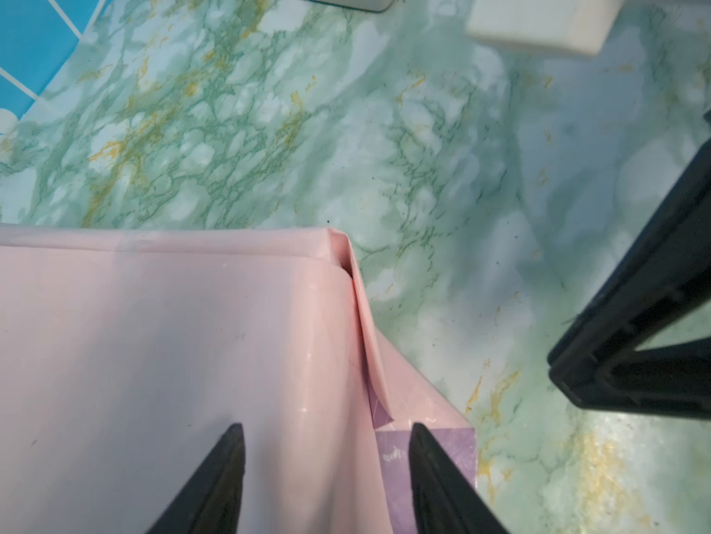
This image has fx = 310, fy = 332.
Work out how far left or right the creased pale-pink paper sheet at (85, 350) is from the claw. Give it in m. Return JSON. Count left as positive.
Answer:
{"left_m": 0.094}
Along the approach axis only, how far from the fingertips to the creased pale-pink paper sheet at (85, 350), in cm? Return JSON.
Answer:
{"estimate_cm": 3.6}
